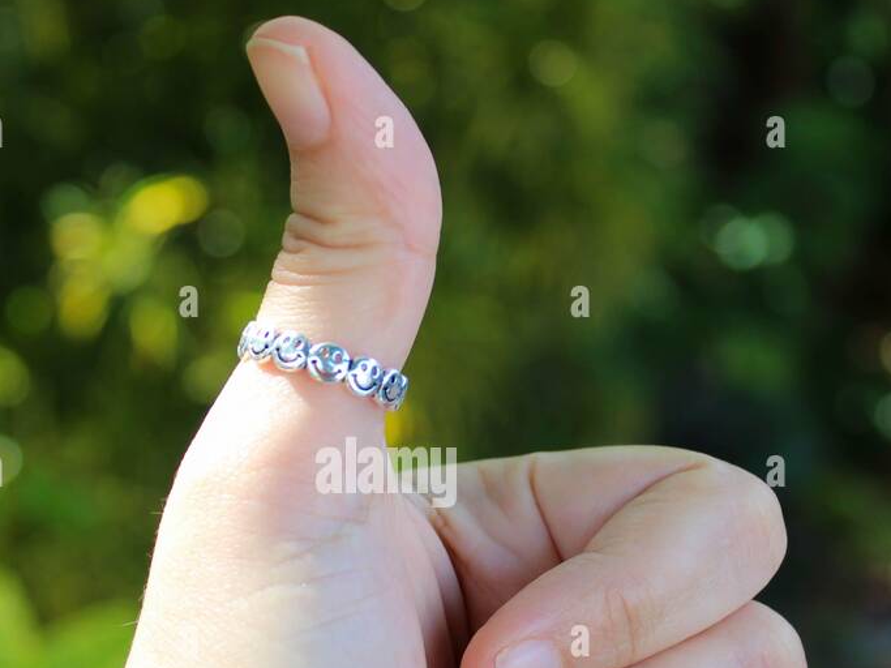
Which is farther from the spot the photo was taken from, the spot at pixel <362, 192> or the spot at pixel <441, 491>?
The spot at pixel <441, 491>.
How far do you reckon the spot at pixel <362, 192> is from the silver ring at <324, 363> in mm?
21 millimeters.
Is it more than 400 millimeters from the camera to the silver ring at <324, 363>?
Nope.
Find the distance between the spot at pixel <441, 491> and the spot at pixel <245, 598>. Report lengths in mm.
46 millimeters.
